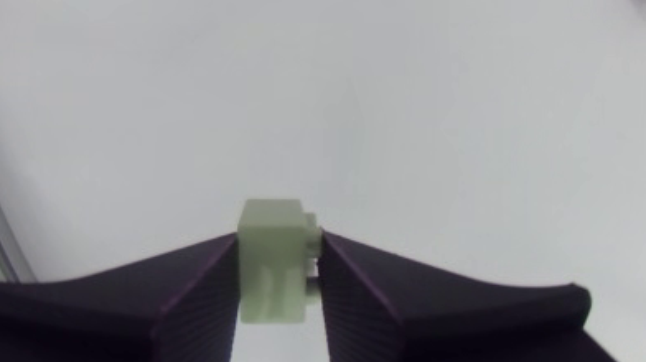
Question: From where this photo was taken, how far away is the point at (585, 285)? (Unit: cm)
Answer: ~17.3 cm

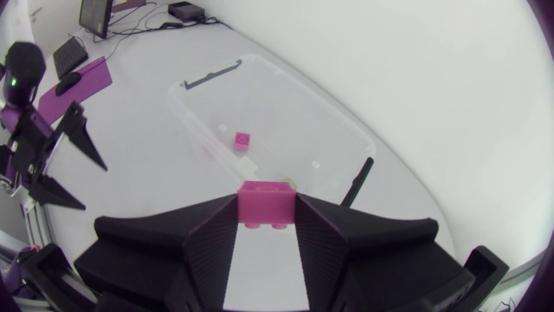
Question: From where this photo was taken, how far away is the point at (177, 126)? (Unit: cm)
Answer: ~42.0 cm

